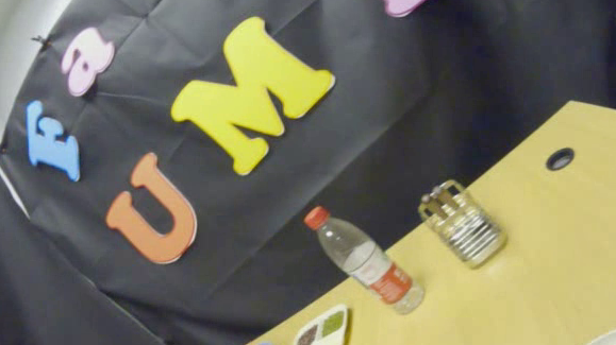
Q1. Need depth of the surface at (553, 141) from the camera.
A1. around 508 millimetres

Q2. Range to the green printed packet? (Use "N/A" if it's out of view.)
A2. N/A

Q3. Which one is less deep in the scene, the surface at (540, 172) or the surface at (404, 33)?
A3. the surface at (540, 172)

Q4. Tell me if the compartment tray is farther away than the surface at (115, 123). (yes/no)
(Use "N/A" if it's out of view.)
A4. no

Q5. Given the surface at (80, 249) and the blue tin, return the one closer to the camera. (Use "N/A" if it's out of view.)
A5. N/A

